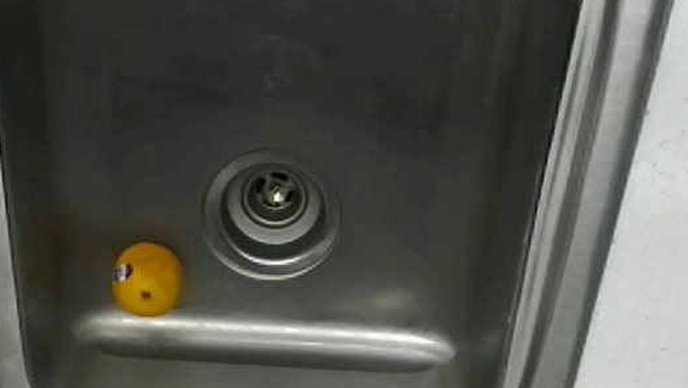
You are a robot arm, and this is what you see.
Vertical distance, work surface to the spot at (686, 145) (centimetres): 0.0
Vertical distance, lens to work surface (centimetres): 58.6
